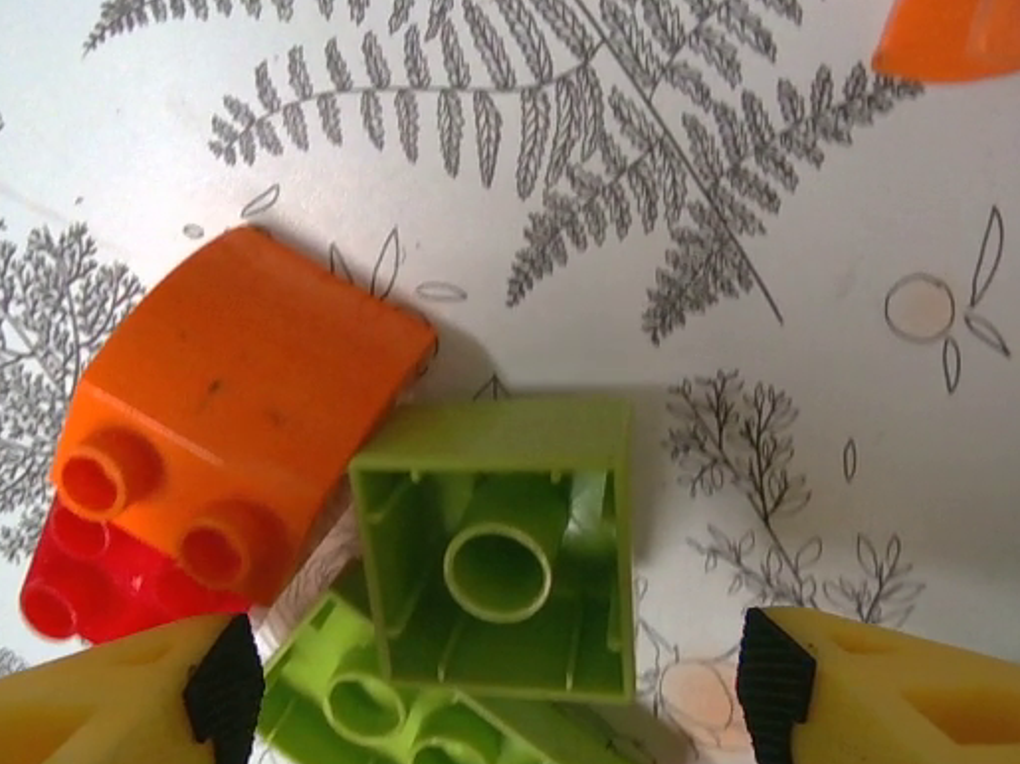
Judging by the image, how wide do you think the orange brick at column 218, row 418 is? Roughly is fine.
3 centimetres

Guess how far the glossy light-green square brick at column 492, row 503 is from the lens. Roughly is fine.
9 centimetres

